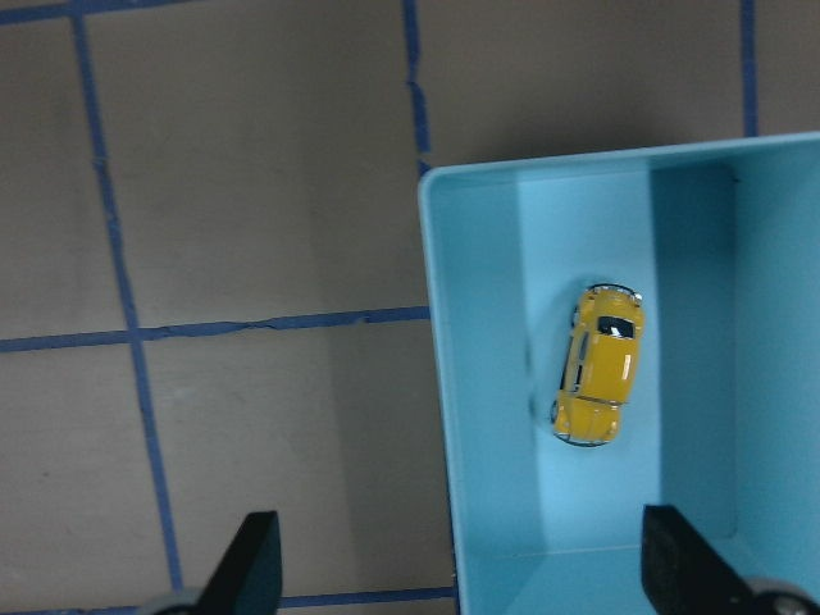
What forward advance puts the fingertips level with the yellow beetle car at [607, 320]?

26.0 cm.

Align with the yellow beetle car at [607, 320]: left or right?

Right.

